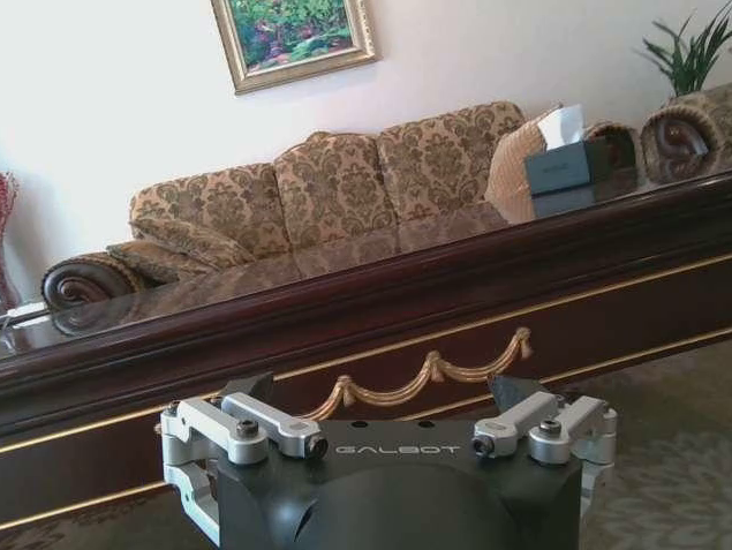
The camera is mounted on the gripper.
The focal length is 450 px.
farther object (the point at (638, 144) | the point at (477, 108)) ... point at (477, 108)
range the point at (689, 30) to the point at (480, 40) (feet) ... 4.0
the point at (69, 421) depth from viewpoint (feet) ... 1.7
the point at (689, 30) observed depth (feet) ... 8.5
